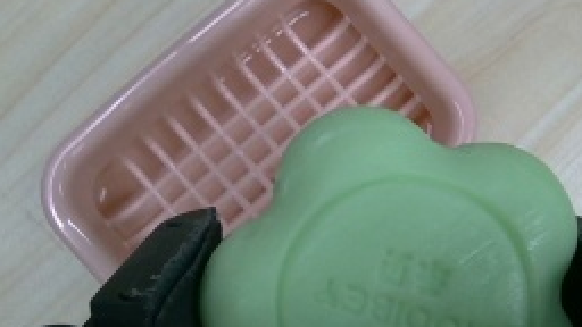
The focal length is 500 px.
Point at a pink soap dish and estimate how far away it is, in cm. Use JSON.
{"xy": [308, 46], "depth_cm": 16.9}
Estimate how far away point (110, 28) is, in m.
0.180
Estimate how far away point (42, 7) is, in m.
0.179
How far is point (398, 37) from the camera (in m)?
0.156
